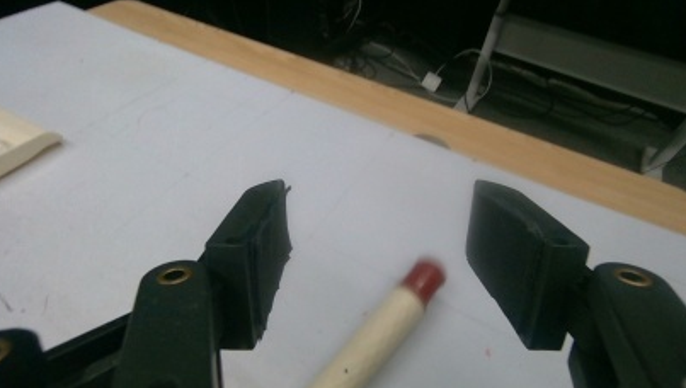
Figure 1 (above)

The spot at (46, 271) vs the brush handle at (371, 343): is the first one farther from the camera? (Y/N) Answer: Y
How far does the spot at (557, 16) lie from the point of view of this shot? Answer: Roughly 1314 millimetres
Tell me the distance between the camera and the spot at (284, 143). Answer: Roughly 338 millimetres
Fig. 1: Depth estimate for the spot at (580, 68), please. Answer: Roughly 1380 millimetres
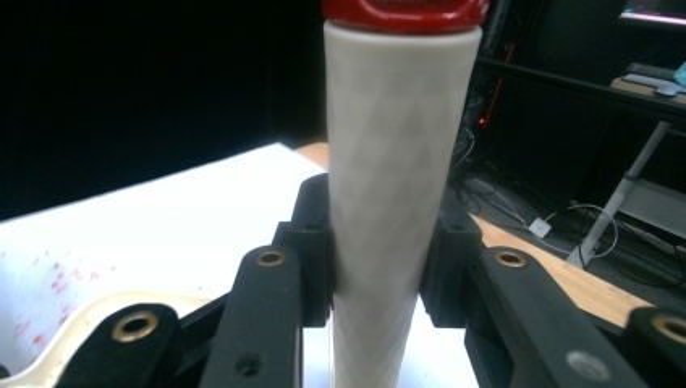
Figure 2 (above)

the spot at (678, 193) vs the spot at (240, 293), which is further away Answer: The spot at (678, 193)
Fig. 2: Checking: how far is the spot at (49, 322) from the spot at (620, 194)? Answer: Roughly 1618 millimetres
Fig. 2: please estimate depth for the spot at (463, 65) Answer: Roughly 56 millimetres
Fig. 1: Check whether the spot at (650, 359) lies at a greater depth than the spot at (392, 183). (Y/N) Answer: N
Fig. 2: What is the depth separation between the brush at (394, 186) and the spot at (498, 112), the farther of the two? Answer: Roughly 1716 millimetres
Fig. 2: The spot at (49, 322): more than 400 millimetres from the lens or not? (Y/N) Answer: N
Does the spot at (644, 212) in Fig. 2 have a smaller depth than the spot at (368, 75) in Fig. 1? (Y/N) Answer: Y
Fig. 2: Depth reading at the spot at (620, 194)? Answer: Roughly 1289 millimetres
